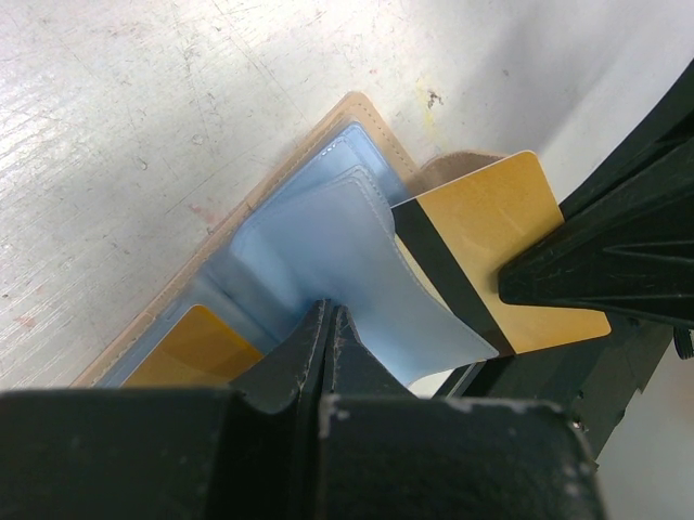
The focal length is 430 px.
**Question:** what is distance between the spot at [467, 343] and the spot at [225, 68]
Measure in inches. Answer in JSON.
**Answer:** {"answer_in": 5.0}

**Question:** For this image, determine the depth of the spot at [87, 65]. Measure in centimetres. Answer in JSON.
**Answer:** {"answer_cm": 10.8}

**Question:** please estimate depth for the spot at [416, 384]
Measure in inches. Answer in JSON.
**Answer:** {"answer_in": 7.4}

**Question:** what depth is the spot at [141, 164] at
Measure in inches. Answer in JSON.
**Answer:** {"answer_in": 4.6}

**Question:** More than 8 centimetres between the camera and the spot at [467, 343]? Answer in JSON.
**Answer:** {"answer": true}

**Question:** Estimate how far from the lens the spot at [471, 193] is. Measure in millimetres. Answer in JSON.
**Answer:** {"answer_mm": 128}

